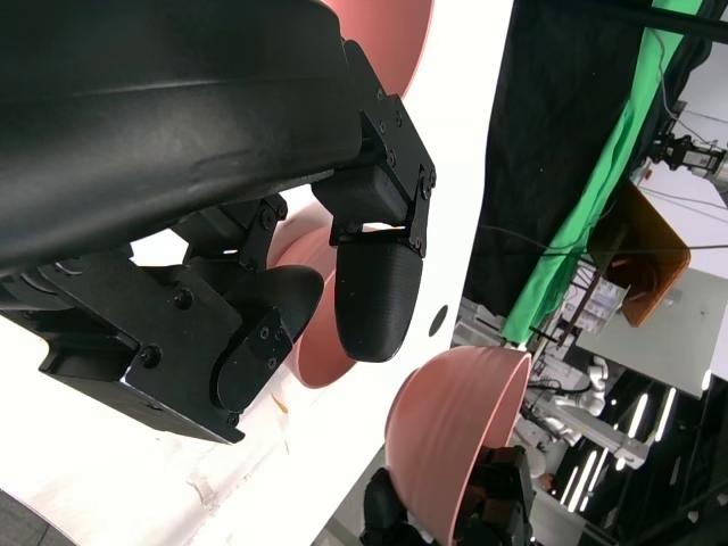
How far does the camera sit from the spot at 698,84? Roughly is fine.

171 cm

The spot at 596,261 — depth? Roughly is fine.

113 cm

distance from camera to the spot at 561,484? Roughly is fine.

423 cm

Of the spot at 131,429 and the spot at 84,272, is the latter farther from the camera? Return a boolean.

False

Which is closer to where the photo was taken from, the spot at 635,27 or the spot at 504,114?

The spot at 635,27

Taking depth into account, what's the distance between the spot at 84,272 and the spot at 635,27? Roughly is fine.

83 cm

